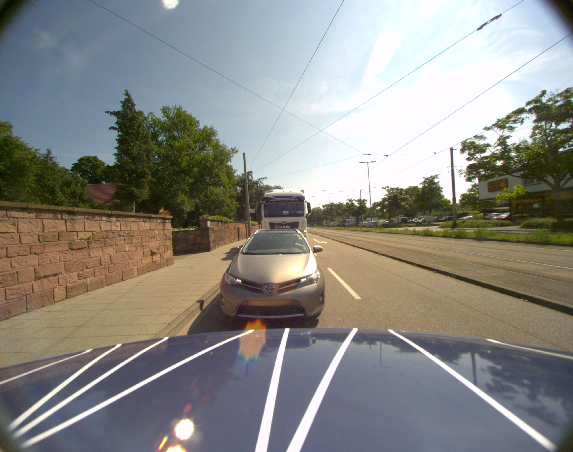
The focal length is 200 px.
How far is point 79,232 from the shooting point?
4.56 meters

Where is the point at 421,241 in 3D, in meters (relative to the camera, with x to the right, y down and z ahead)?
(9.29, 0.93, 13.97)

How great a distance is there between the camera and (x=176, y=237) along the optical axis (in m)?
12.9

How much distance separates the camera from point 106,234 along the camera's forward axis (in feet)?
17.2

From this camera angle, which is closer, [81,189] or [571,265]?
[571,265]

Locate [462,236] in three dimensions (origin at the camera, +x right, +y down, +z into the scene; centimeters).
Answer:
(1153, 56, 1325)

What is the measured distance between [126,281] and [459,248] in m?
14.1

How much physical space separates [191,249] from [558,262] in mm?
16104

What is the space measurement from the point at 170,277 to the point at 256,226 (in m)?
24.9

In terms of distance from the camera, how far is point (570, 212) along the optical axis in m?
21.2

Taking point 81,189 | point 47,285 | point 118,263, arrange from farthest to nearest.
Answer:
1. point 81,189
2. point 118,263
3. point 47,285

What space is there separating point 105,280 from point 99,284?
0.16m

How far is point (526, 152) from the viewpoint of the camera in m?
18.4

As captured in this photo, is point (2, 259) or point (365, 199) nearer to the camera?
point (2, 259)

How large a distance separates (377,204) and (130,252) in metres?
48.5

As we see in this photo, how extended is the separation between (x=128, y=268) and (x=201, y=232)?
22.0ft

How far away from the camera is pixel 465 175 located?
2103 cm

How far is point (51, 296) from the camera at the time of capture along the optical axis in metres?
3.94

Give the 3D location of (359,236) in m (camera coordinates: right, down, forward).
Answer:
(7.59, 0.92, 21.40)

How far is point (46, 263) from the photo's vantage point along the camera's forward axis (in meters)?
3.91

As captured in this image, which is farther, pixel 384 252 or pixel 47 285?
pixel 384 252

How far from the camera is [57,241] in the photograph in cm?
410

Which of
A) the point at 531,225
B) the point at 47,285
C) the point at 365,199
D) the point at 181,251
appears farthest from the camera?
the point at 365,199
